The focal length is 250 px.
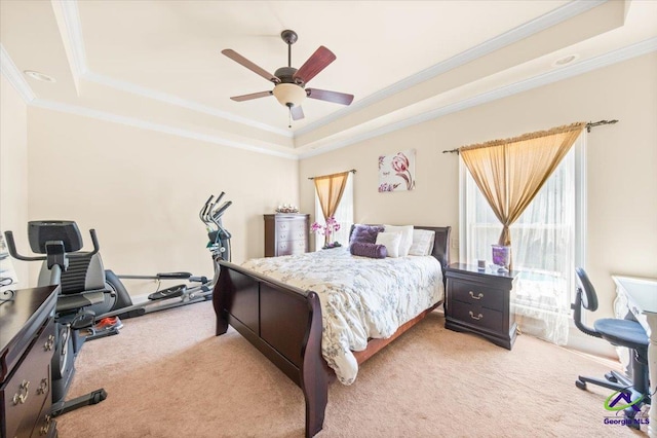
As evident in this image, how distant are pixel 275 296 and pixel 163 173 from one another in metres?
3.25

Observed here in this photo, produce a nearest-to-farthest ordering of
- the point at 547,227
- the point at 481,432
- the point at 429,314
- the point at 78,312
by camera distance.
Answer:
the point at 481,432
the point at 78,312
the point at 547,227
the point at 429,314

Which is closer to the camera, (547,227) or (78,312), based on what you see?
(78,312)

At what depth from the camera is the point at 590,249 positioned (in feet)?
7.93

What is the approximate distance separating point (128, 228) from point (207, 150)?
176 cm

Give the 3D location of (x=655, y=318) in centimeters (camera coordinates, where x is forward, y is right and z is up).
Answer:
(138, 184, -56)

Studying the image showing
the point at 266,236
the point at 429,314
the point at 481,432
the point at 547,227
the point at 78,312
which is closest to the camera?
the point at 481,432

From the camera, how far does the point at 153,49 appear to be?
104 inches

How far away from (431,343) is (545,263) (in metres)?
1.51

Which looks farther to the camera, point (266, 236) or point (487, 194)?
point (266, 236)

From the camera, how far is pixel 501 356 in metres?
2.34

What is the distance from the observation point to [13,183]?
2654 mm

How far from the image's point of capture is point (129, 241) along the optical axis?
3660mm

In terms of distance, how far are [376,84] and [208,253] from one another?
152 inches

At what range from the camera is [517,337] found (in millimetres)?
2686

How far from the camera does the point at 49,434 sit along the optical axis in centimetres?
131

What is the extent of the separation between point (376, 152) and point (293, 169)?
2.24 metres

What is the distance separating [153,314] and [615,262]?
5.30m

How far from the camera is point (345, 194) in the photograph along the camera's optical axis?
16.0 feet

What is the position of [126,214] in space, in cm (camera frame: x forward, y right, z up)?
(364, -299, 7)

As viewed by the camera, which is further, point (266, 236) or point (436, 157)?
point (266, 236)

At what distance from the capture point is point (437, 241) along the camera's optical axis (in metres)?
3.37

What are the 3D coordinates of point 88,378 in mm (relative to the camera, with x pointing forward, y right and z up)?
(2057, -2002, -1333)
